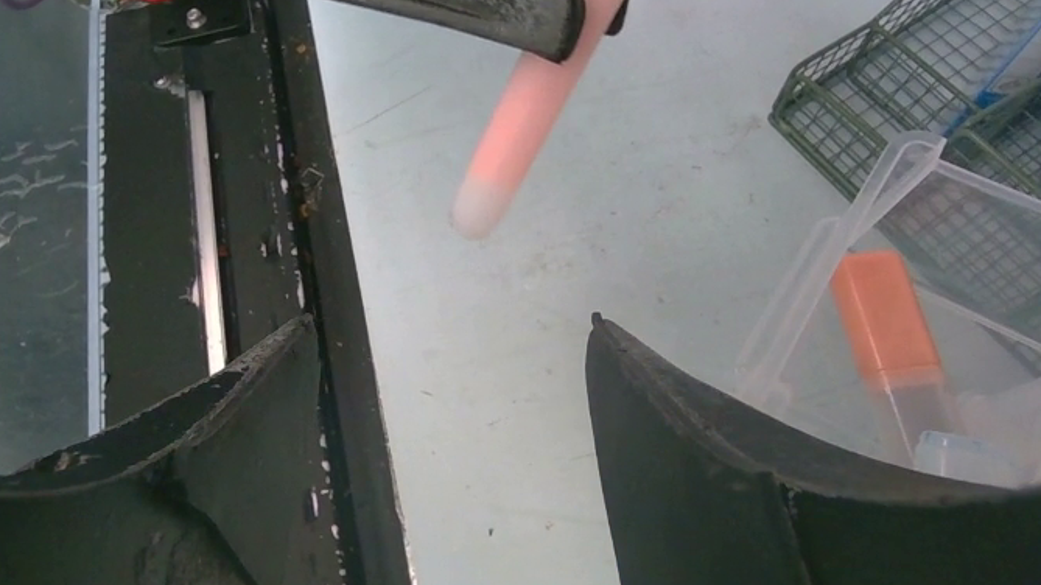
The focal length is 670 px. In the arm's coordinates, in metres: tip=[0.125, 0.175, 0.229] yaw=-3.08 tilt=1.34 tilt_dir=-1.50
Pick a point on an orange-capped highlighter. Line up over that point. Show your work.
Orange-capped highlighter: pixel (900, 366)
Where the gripper would land: (483, 473)
Gap right in the picture: about 0.134 m
Gap up in the picture: about 0.008 m
Picture right, in the arm's axes = (cos(yaw), sin(yaw)) = (cos(-3.08), sin(-3.08)) = (-0.998, -0.062)
Picture up, in the arm's axes = (-sin(yaw), cos(yaw)) = (0.062, -0.998)
Move = gap right * picture right + gap up * picture up = 0.134 * (-0.998, -0.062) + 0.008 * (0.062, -0.998) = (-0.133, -0.016) m
Target = tip + move = (0.125, 0.175) + (-0.133, -0.016) = (-0.008, 0.159) m
Length of the move = sqrt((-0.133)^2 + (-0.016)^2) = 0.134 m
Lined up already (within 0.02 m)? 0.134 >= 0.02, so no
